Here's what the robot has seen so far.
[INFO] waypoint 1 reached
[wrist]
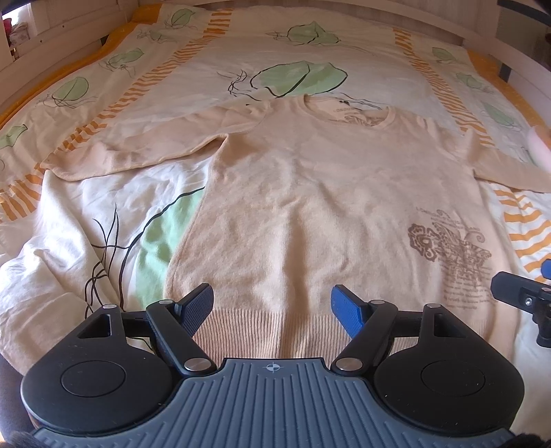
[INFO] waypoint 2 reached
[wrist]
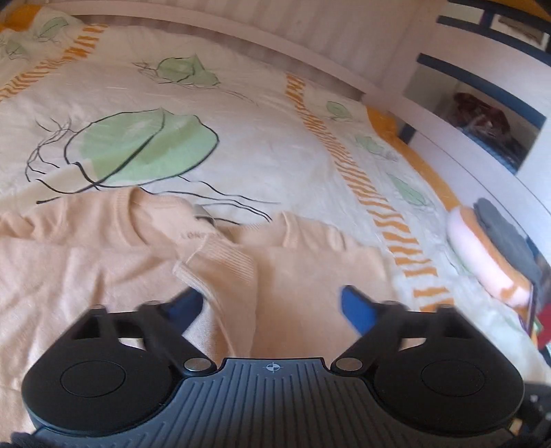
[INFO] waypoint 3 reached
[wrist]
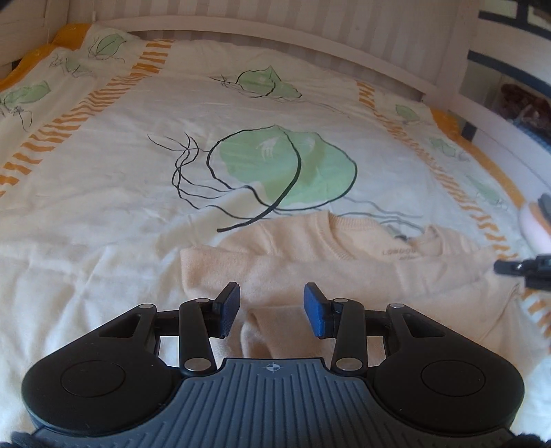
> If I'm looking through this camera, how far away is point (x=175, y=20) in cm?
Approximately 68.3 cm.
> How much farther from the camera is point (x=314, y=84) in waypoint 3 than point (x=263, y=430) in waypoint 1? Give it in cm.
79.1 cm.
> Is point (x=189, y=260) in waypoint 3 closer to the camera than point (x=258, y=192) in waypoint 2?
Yes.
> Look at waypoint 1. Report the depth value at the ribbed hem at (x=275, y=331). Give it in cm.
Approximately 19.2 cm.
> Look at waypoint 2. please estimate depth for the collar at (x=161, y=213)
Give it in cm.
Approximately 21.8 cm.
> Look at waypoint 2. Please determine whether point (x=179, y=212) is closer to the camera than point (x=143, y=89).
Yes.
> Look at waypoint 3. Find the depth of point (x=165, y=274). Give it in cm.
Approximately 18.3 cm.
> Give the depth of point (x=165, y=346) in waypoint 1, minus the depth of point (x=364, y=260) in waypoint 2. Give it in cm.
-20.7 cm.
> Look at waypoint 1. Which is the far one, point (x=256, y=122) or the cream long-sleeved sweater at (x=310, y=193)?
Point (x=256, y=122).
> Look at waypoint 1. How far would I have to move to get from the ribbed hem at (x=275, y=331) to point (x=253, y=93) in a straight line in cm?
Approximately 44.8 cm.
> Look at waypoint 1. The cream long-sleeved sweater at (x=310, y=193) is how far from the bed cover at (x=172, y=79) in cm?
Approximately 55.5 cm.
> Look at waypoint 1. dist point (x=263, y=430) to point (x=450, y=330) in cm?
Approximately 7.5 cm.
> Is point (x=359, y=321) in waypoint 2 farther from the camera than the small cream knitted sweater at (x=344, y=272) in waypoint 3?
No.
